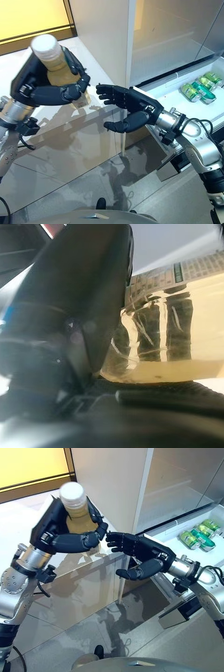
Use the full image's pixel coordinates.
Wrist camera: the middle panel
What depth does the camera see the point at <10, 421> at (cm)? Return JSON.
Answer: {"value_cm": 5.5}
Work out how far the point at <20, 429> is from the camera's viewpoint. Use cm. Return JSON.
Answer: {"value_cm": 5.3}
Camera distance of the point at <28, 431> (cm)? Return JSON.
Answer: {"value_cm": 5.2}
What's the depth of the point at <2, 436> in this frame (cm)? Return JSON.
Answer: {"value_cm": 5.3}
